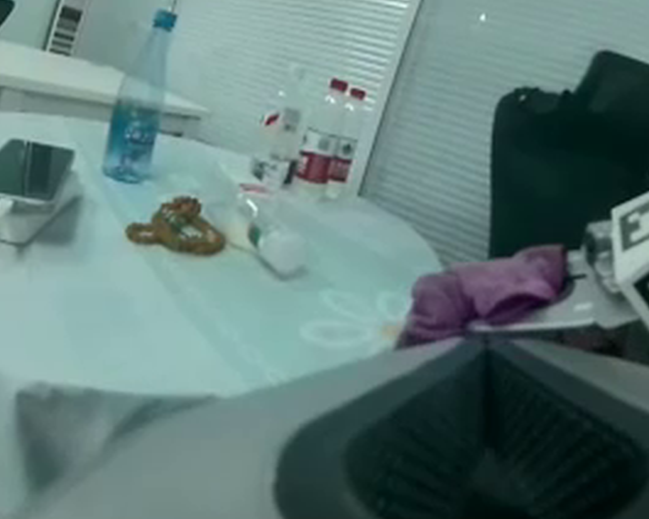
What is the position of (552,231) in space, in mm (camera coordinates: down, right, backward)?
(-30, 346, -500)

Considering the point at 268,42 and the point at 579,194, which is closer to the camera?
the point at 579,194

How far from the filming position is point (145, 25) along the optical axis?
1470mm

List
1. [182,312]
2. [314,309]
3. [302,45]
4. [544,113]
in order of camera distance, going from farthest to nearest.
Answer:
1. [302,45]
2. [544,113]
3. [314,309]
4. [182,312]

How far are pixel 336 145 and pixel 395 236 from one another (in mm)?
210

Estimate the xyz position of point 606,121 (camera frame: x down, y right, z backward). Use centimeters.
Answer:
(-20.0, 42.5, -42.5)

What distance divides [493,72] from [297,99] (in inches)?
17.49

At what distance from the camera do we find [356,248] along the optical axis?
1.729 feet

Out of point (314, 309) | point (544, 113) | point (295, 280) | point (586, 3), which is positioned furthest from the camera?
point (586, 3)

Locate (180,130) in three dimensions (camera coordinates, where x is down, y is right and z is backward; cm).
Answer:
(-34.8, -43.4, -107.2)

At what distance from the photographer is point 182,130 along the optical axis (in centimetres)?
108.0

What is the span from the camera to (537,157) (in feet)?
1.62

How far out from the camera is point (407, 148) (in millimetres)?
848

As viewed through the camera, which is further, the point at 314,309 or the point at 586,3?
the point at 586,3

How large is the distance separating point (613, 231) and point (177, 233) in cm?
40.3

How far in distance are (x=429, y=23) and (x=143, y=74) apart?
0.66 meters

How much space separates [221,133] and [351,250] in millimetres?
906

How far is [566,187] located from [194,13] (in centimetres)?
144.3

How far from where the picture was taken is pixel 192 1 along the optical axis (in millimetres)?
1268

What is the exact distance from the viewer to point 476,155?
75.3 cm

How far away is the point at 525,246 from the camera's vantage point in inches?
20.31

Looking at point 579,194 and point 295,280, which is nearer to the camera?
point 295,280

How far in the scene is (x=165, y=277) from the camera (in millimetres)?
337
